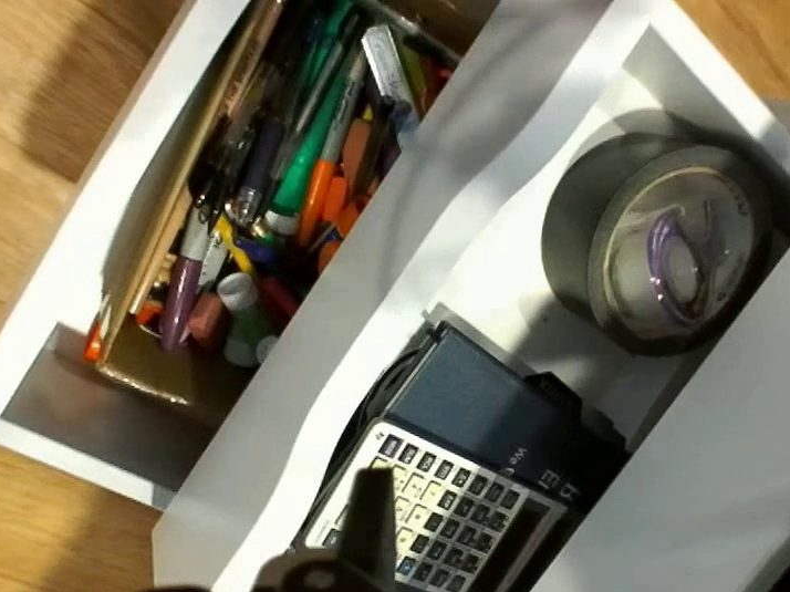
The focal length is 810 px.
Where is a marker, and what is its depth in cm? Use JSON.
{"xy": [324, 169], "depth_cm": 44.7}
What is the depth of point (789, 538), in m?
0.271
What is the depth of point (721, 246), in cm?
37.1
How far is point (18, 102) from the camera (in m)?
0.709
